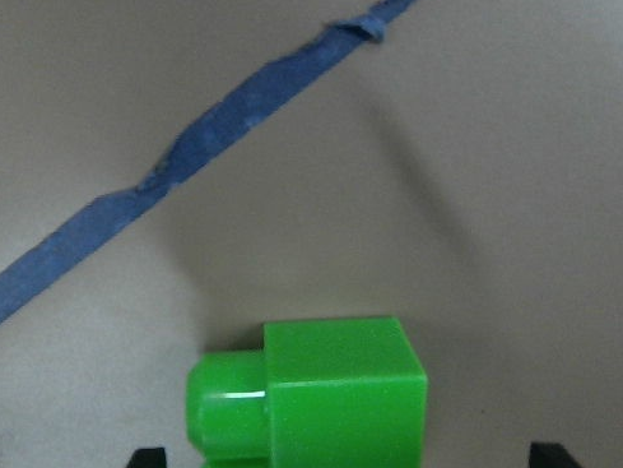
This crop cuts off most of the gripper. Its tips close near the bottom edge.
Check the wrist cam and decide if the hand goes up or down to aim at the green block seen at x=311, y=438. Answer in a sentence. Go up.
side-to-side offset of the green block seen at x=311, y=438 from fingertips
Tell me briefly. 1.0cm to the left.
